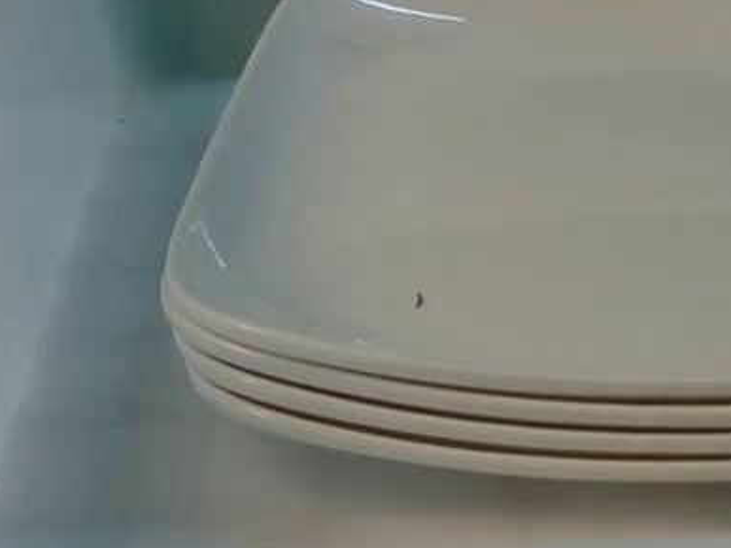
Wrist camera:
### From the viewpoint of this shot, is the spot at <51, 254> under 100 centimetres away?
Yes.

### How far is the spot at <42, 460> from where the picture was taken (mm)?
Around 422 millimetres.

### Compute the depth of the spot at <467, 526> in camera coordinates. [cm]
Around 38.1 centimetres.

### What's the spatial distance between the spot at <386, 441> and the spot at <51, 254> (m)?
Around 0.165 metres.

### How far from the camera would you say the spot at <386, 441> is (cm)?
Around 36.7 centimetres.

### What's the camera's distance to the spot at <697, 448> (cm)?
Around 35.3 centimetres.

